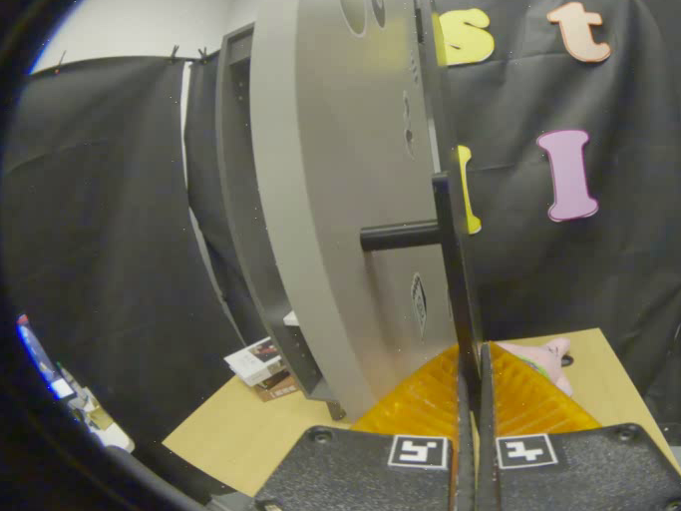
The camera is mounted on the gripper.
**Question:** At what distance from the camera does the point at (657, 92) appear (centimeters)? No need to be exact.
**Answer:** 48 centimeters

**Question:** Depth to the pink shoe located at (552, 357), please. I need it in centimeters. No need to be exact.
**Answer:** 62 centimeters

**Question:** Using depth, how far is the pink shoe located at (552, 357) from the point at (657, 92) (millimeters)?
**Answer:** 991 millimeters

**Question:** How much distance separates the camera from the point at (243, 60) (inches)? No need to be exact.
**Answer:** 19 inches

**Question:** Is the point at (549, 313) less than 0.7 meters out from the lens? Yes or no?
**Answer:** no

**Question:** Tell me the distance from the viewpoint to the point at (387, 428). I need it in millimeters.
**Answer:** 92 millimeters

